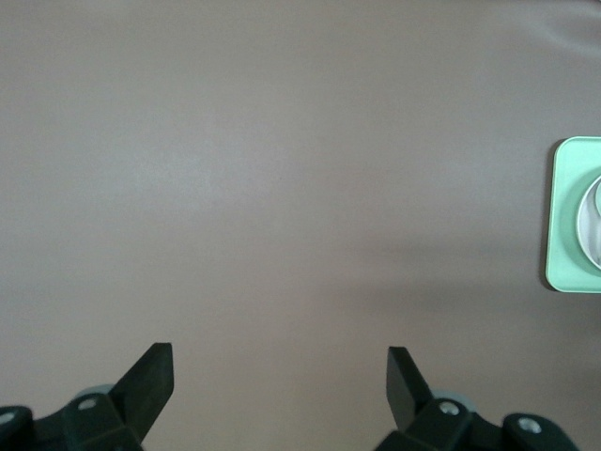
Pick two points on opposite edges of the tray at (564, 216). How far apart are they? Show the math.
Actual size ≈ 26.5 cm
Edge pixels: (573, 137), (573, 291)
Apparent size = 291 - 137 = 154 px
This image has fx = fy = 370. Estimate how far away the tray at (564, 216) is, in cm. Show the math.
Distance = focal length * actual size / apparent size = 370 * 26.5 / 154 = 63.7 cm
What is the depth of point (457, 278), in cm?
63.5
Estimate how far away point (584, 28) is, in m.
0.606
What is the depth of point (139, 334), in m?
0.649
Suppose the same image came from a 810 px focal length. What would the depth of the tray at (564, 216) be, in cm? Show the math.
Distance = focal length * actual size / apparent size = 810 * 26.5 / 154 = 139.4 cm
